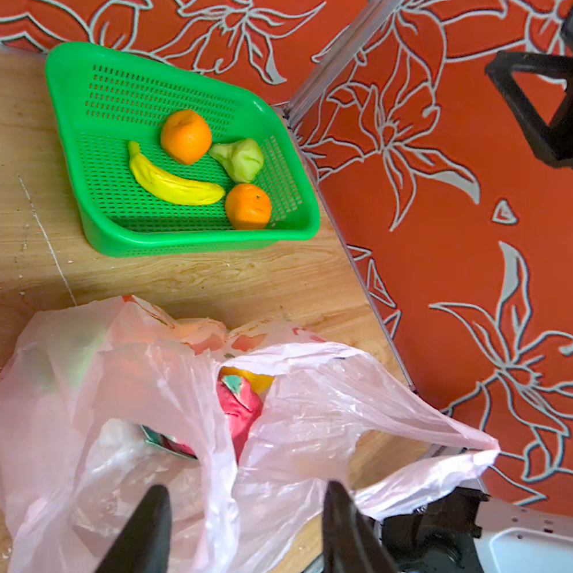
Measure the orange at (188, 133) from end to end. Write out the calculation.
Physical span ≈ 7.2 cm
Edge pixels: (168, 153), (203, 119)
Span in the image = sqrt((203 - 168)^2 + (153 - 119)^2) = 49 px
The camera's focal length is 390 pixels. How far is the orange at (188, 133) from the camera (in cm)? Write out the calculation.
Distance from the camera = focal length * physical span / span in the image = 390 * 7.2 / 49 = 57.3 cm
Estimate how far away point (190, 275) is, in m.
0.55
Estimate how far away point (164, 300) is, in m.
0.50
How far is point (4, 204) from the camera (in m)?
0.44
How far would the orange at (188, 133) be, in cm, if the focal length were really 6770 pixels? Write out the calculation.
Distance from the camera = focal length * physical span / span in the image = 6770 * 7.2 / 49 = 994.8 cm
